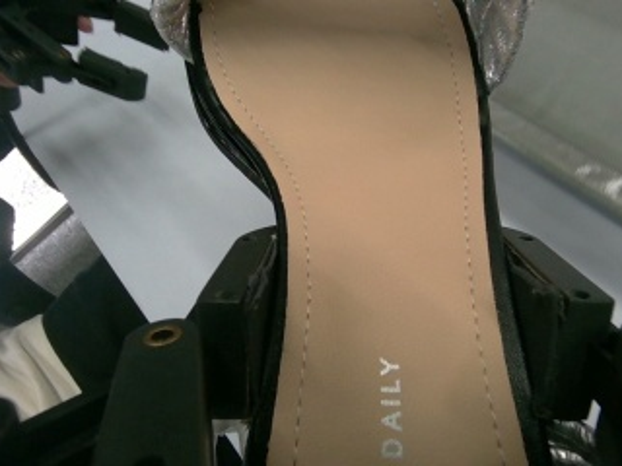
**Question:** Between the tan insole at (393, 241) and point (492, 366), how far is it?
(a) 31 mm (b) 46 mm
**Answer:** a

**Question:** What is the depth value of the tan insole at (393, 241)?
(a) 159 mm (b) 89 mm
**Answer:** b

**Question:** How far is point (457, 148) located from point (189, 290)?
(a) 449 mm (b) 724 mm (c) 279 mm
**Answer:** c

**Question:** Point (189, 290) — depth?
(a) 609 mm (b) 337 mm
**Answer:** b

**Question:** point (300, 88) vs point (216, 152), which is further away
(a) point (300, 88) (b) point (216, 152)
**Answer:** b

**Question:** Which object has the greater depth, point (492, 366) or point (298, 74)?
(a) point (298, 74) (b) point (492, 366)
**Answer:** a

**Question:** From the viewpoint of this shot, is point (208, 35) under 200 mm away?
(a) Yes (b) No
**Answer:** a

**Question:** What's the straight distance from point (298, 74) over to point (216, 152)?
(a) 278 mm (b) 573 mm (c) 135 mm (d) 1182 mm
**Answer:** a

